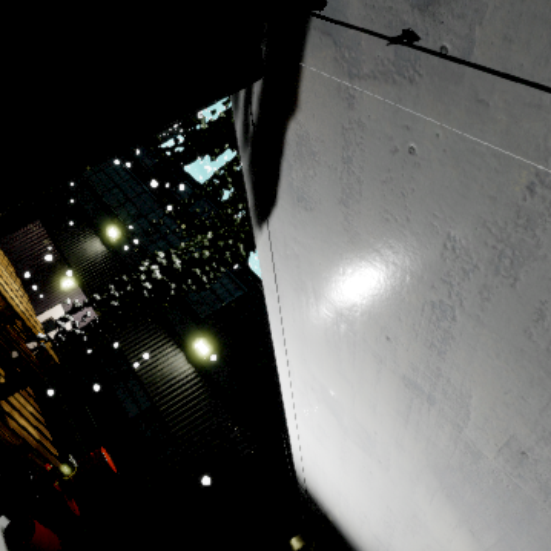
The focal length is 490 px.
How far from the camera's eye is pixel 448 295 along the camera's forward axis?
2842 mm

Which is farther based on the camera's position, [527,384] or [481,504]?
[481,504]

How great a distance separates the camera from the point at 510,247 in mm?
2344

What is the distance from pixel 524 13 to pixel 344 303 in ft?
7.72

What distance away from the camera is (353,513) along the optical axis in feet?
22.8

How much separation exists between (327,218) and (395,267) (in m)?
0.61

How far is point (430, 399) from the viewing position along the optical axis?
3.57m

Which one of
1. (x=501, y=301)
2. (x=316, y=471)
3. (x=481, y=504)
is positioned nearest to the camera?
(x=501, y=301)

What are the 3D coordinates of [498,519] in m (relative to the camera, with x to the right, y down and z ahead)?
(1.51, 1.73, 3.64)

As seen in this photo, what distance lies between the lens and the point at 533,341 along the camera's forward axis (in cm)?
251

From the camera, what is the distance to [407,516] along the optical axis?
5161mm

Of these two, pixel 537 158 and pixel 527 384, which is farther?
pixel 527 384

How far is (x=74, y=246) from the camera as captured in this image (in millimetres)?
15682

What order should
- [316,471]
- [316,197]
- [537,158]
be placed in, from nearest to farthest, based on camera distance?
[537,158], [316,197], [316,471]

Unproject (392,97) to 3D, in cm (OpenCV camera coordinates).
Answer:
(50, -80, 246)

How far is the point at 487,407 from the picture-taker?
10.1ft

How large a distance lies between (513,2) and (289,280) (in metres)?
2.98

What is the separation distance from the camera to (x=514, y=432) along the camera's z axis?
9.76 feet

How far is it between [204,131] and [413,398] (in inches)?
99.2

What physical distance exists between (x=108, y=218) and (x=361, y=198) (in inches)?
588

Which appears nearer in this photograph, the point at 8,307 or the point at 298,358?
the point at 8,307

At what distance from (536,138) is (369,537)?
6464 mm

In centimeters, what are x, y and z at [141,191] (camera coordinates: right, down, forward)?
(-497, -303, 1759)
